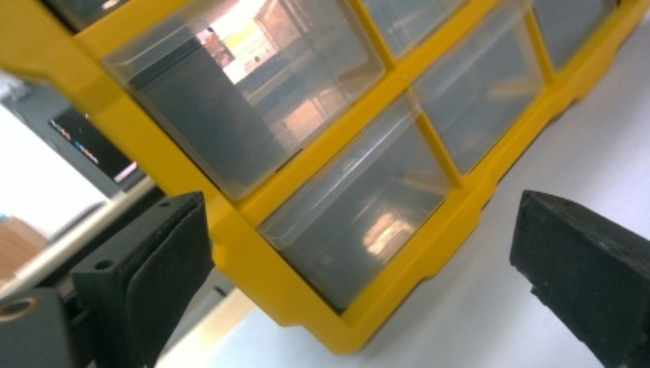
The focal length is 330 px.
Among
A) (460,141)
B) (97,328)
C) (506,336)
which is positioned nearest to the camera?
(97,328)

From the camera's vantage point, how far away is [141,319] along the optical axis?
64 millimetres

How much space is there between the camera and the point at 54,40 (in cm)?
11.3

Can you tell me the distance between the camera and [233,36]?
0.150m

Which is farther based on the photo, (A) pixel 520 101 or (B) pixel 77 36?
(A) pixel 520 101

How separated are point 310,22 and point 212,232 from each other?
0.374ft

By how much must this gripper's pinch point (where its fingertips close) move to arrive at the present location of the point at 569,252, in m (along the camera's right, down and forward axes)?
(0.044, 0.009, -0.039)

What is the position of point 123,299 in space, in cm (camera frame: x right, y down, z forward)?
(-3.6, 2.1, 6.0)

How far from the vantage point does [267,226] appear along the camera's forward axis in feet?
0.533

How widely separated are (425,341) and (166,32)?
196 millimetres

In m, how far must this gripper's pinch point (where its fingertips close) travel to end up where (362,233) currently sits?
0.094

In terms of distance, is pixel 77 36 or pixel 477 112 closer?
pixel 77 36

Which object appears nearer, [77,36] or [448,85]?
[77,36]

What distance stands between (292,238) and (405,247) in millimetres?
84

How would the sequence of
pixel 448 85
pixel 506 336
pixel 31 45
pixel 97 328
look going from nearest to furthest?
pixel 97 328 < pixel 31 45 < pixel 506 336 < pixel 448 85

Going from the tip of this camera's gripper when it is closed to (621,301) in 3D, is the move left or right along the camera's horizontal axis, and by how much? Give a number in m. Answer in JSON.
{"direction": "right", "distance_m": 0.046}

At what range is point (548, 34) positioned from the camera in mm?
254

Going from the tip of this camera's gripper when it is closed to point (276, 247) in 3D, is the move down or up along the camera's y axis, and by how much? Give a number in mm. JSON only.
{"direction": "down", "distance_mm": 25}

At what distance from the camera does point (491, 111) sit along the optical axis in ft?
0.784

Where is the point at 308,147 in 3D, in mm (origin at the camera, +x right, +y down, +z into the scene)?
(-8, -18, 173)

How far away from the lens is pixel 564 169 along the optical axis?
21.6cm

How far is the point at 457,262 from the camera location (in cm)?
21.0

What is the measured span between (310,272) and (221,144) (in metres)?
0.085

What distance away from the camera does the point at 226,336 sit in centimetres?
29.7

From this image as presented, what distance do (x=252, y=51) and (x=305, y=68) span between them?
29mm

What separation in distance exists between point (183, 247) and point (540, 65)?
0.282 m

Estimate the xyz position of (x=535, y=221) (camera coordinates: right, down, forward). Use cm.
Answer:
(5.3, 1.0, 8.3)
